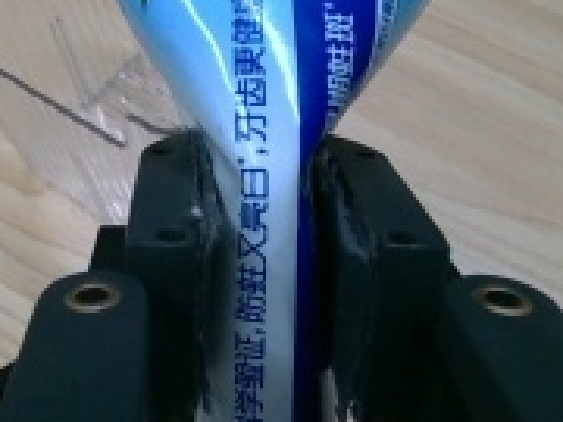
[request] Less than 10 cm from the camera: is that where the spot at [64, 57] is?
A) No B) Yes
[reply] A) No
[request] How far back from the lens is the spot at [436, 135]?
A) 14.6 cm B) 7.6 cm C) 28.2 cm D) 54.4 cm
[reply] C) 28.2 cm
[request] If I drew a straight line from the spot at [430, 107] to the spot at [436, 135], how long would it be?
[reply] 1.4 cm
